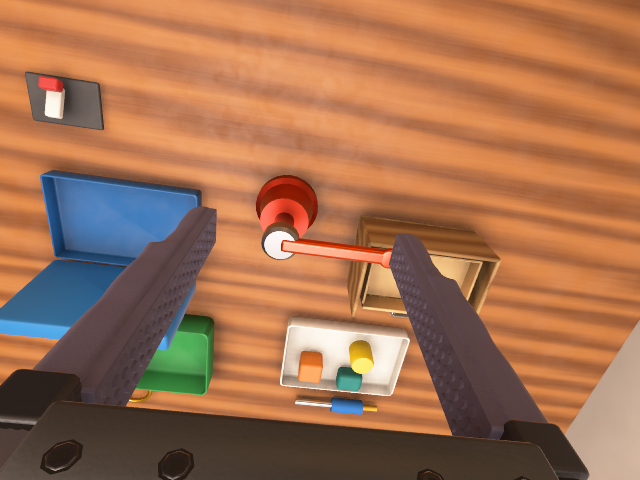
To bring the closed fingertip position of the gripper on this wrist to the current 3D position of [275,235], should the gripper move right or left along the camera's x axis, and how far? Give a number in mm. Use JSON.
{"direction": "left", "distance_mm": 44}

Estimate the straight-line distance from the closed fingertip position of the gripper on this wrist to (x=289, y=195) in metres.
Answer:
0.323

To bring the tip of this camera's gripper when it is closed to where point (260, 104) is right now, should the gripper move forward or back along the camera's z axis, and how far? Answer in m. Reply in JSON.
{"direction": "forward", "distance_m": 0.315}

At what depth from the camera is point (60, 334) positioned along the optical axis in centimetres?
45.0

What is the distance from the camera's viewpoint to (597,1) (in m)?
0.438

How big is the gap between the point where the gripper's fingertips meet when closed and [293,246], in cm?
25.3

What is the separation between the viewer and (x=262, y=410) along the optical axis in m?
0.734

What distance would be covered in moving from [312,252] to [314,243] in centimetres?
1.1

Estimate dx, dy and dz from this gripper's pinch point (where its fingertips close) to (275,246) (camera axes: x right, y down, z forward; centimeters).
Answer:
(-4.5, 0.9, 25.4)

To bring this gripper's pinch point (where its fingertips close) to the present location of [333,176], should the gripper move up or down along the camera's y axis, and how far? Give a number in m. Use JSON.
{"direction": "up", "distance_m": 0.090}

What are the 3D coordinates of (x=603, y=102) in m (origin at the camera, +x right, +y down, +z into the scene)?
(0.378, -0.183, 0.488)

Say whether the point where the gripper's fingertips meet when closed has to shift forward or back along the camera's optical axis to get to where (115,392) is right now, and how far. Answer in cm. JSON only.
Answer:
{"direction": "back", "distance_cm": 8.7}

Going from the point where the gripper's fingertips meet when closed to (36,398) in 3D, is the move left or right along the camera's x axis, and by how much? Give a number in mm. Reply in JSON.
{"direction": "left", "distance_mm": 44}

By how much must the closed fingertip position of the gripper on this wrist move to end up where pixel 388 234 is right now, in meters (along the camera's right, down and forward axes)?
(0.100, -0.006, 0.331)

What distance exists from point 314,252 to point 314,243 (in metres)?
0.011

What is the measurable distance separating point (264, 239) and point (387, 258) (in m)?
0.145

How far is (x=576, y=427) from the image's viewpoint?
124.1cm

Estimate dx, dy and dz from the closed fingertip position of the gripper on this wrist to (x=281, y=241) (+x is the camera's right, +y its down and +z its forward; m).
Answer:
(-0.038, 0.003, 0.251)

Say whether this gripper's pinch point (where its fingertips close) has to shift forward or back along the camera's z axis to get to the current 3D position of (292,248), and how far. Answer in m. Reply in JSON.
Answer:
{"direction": "forward", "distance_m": 0.253}

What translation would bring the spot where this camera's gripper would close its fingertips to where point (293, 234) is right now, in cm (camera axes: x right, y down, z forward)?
(-2.4, -0.5, 25.0)
